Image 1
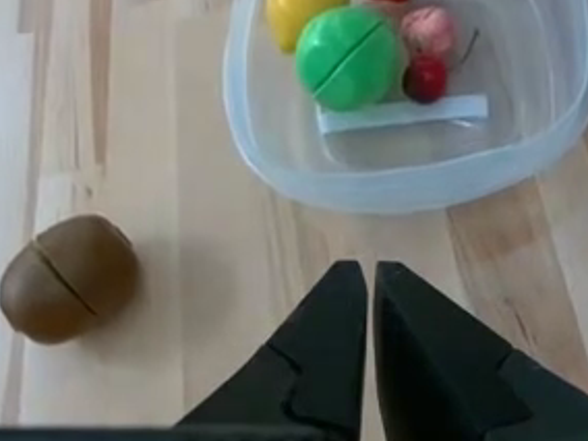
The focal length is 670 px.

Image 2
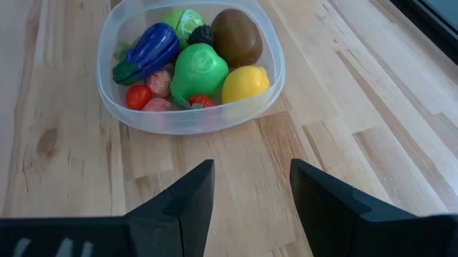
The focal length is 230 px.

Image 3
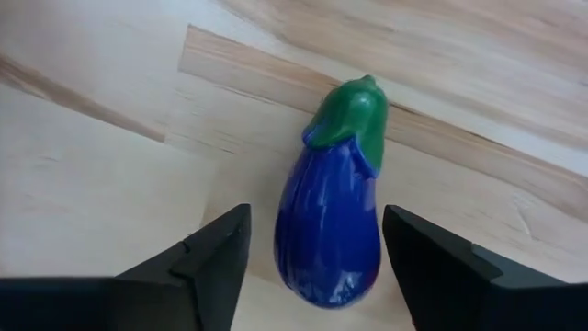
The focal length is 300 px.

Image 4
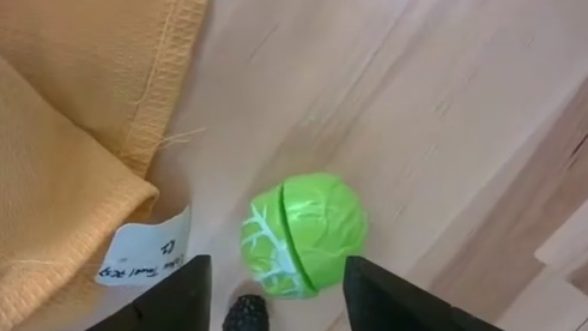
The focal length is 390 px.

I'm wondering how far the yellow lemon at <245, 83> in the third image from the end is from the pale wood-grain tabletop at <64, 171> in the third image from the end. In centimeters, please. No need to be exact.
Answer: 18 cm or so.
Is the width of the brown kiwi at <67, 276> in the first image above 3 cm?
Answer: yep
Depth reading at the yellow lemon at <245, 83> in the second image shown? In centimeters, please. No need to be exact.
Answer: The camera is 21 cm from the yellow lemon at <245, 83> in the second image shown.
